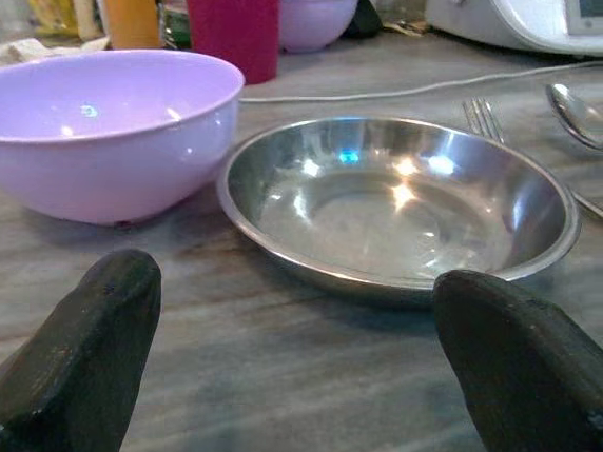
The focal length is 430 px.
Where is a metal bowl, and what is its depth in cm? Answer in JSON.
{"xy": [382, 204], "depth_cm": 22.1}
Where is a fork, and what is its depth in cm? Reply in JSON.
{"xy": [482, 121], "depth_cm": 31.6}
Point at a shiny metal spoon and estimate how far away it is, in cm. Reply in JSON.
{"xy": [583, 121], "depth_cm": 26.0}
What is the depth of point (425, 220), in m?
0.211
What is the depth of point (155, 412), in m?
0.133
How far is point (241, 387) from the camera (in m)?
0.140
